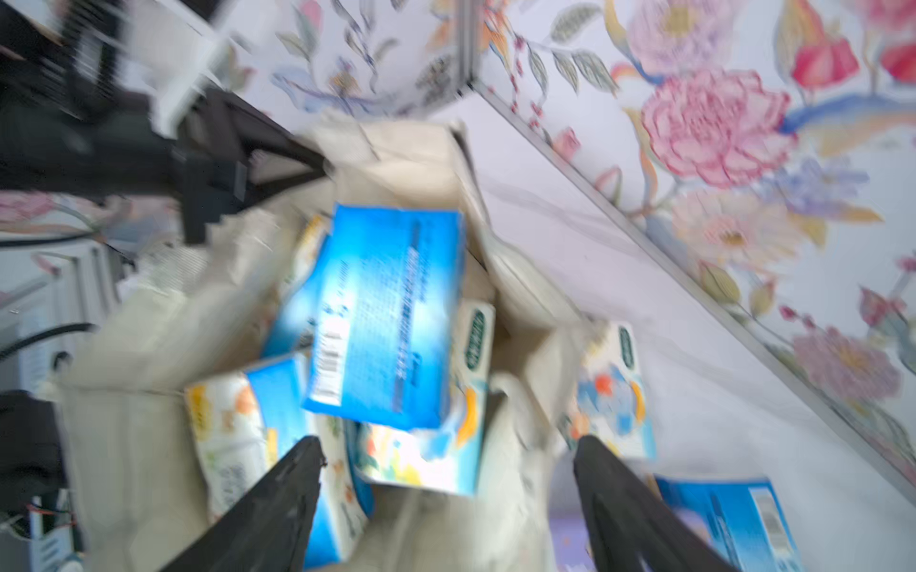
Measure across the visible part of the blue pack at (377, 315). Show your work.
Actual size ~ 9.0 cm
Edge pixels: (318, 309), (451, 323)
Size in the image = sqrt((451 - 318)**2 + (323 - 309)**2) = 134 px
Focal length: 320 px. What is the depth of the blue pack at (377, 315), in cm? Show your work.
Depth = focal length * actual size / size in the image = 320 * 9.0 / 134 = 21.5 cm
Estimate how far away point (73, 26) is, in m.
0.13
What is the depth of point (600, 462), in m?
0.08
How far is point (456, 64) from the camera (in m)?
0.64
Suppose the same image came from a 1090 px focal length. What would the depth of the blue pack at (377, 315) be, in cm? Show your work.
Depth = focal length * actual size / size in the image = 1090 * 9.0 / 134 = 73.2 cm
